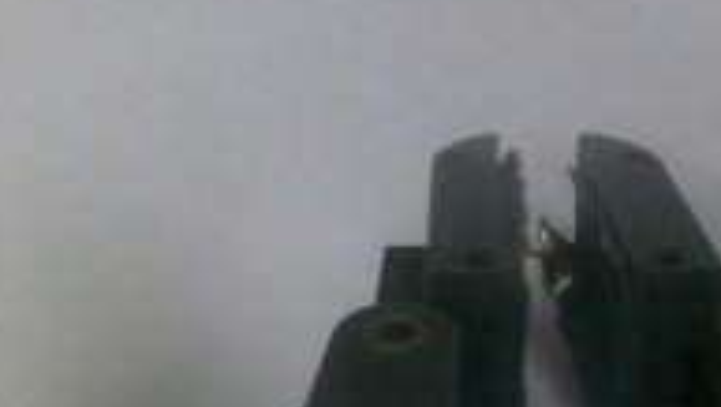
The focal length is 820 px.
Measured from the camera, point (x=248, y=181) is 14 centimetres away.
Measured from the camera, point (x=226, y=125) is 15 centimetres away.
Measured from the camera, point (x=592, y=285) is 8 centimetres away.
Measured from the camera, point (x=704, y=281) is 7 centimetres away.
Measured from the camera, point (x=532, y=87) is 13 centimetres away.
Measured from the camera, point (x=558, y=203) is 10 centimetres away.
